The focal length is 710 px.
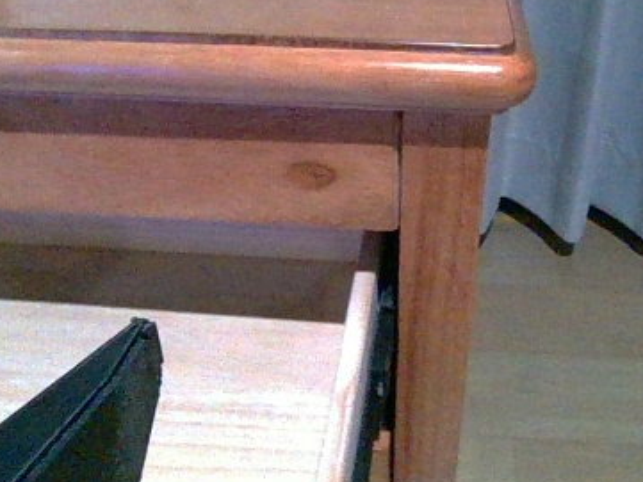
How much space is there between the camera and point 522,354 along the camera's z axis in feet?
2.750

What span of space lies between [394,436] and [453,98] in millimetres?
233

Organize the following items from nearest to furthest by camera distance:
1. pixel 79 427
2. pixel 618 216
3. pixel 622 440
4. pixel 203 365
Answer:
pixel 79 427 → pixel 203 365 → pixel 622 440 → pixel 618 216

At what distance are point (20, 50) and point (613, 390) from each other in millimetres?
713

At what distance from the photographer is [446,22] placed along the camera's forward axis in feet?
0.958

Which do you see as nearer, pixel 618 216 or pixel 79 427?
pixel 79 427

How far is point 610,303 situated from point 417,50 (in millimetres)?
732

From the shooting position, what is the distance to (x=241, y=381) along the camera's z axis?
407 mm

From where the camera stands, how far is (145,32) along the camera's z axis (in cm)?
29.1

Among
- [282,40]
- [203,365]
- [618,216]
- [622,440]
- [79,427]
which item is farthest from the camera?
[618,216]

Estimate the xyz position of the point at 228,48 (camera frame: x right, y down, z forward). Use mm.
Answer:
(-36, -76, 280)

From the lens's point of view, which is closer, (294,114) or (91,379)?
(91,379)

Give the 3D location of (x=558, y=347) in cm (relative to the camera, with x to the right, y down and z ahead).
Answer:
(28.6, 12.9, 84.6)

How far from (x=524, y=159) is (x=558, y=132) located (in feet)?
0.216

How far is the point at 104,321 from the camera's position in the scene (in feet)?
1.485

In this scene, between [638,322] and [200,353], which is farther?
[638,322]

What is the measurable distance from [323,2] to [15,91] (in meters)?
0.137

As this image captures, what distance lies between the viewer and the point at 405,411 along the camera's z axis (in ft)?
1.291

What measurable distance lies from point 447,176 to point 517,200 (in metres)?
0.756

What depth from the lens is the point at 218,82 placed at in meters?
0.279

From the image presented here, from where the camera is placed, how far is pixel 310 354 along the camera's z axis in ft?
1.377

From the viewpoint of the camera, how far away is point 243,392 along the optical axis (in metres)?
0.400

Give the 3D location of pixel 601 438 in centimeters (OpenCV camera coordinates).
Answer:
(29.3, 20.7, 73.4)
